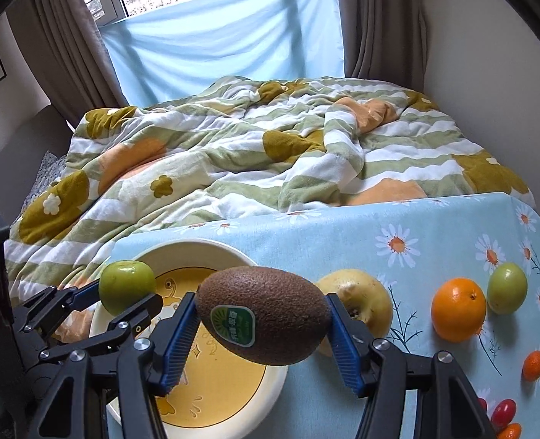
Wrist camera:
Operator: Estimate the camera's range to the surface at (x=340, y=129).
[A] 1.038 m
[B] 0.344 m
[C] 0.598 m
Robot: C
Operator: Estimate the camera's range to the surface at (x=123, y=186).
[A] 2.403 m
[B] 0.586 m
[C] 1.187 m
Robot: B
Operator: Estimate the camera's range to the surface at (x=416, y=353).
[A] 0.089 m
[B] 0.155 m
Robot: B
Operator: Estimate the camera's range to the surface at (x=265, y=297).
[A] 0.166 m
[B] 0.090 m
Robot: B
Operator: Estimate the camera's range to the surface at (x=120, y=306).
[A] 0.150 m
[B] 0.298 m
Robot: A
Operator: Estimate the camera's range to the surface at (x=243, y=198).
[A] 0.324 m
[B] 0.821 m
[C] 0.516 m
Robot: C
